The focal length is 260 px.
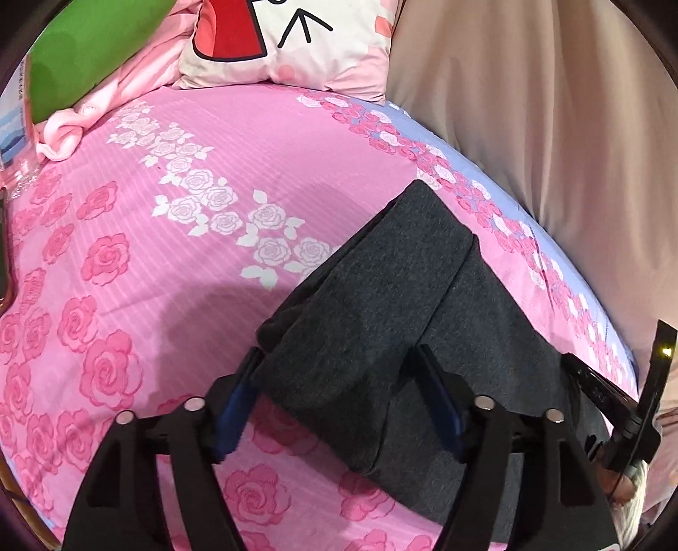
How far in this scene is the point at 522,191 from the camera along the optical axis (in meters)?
0.377

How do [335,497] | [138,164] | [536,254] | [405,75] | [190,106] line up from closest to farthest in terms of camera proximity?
[335,497]
[138,164]
[190,106]
[536,254]
[405,75]

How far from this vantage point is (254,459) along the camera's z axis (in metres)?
0.096

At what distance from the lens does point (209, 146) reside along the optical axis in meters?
0.186

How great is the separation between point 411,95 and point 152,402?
1.844 feet

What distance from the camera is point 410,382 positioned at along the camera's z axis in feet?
0.371

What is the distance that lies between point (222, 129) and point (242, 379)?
0.233 metres

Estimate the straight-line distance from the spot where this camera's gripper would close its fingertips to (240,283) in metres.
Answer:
0.065

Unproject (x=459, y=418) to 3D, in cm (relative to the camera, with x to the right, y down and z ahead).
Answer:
(3.7, 4.1, 6.7)

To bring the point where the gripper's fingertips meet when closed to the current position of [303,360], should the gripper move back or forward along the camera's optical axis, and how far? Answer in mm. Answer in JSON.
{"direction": "back", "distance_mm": 33}

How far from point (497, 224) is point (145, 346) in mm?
388

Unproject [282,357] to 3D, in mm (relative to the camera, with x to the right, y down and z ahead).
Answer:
(-22, 28, 95)

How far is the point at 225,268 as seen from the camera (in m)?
0.138

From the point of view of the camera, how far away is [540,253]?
32.5cm

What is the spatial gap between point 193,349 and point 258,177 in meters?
0.136

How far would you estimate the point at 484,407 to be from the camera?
0.068m

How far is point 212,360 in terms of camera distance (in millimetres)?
112

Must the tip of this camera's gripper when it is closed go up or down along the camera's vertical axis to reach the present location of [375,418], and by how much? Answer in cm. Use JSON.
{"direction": "down", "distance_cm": 2.1}

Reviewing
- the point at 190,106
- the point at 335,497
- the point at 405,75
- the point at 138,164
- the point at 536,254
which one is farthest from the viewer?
the point at 405,75

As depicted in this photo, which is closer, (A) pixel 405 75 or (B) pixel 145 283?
(B) pixel 145 283

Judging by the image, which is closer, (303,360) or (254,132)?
(303,360)

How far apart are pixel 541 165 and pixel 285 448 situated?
1.665ft

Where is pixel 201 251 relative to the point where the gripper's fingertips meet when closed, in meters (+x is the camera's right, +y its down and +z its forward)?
(-0.080, -0.054, 0.007)

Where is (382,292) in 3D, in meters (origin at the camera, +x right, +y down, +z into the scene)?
(0.020, 0.004, 0.117)

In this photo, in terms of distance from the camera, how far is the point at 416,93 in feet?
1.252

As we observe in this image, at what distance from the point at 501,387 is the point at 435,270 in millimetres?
94

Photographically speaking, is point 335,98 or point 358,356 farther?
point 335,98
